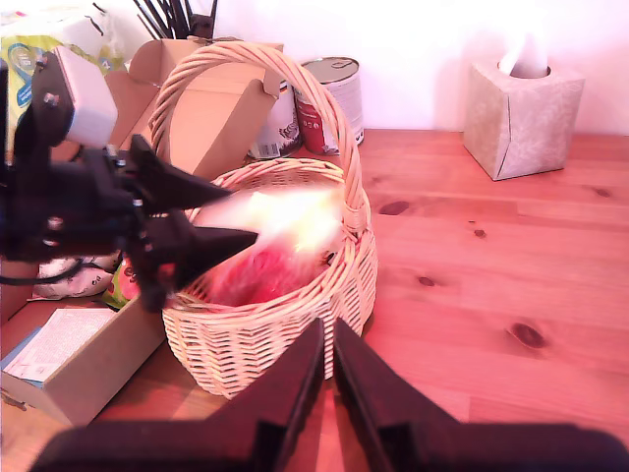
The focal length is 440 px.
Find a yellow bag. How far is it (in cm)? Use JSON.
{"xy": [280, 211], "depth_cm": 41.3}
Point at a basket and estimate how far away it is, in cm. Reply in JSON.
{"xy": [265, 344], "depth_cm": 32.3}
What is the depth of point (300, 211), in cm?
41.0
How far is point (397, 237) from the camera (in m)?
0.524
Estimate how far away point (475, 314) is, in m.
0.422
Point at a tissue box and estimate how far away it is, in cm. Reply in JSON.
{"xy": [520, 119], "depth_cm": 53.6}
